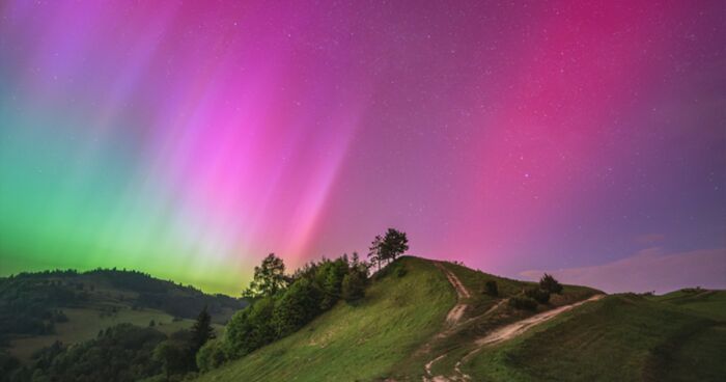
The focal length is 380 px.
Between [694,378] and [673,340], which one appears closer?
[694,378]

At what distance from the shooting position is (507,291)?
211 feet

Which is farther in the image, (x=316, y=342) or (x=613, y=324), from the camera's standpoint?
(x=316, y=342)

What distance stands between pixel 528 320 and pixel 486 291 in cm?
1442

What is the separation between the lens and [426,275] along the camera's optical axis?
7938cm

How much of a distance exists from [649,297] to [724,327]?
135ft

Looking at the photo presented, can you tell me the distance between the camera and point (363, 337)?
5922 cm

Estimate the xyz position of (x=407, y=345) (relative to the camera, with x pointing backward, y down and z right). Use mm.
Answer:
(-45875, 18390, 5263)

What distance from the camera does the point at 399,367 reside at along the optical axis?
37531 mm

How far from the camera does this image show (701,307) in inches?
2334

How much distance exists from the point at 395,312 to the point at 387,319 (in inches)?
87.1

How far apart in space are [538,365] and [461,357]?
23.5 feet

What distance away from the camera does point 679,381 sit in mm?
29875

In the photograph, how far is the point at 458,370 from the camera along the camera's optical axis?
33.1 metres

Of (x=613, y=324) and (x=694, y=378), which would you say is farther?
(x=613, y=324)

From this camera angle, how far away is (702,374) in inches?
1236

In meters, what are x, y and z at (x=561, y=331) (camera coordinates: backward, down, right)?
(-39.66, 14.51, 20.50)

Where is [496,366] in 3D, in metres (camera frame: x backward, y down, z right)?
(-31.88, 14.58, 11.06)

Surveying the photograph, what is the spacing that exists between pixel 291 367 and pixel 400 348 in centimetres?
2317

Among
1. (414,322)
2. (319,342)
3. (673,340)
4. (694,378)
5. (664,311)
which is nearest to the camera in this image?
(694,378)

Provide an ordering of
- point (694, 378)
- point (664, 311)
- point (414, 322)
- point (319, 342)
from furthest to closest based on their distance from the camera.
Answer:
point (319, 342)
point (414, 322)
point (664, 311)
point (694, 378)

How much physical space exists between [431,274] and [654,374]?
4942cm

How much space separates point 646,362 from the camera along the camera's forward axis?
32.3 metres
